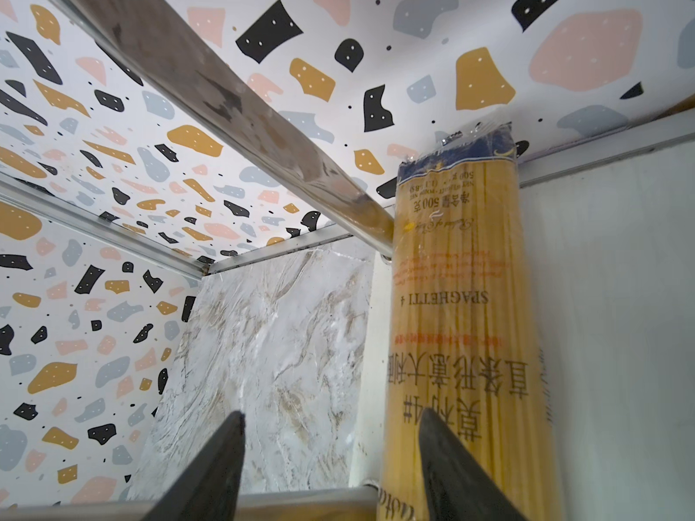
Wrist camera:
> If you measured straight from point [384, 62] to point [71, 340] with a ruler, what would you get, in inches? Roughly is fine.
25 inches
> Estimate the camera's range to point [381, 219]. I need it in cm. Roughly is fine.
20 centimeters
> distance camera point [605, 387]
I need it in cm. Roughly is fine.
18 centimeters
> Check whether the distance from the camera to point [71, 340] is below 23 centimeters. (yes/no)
No
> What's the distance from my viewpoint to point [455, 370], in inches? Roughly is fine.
5 inches
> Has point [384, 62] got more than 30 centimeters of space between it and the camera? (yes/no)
No
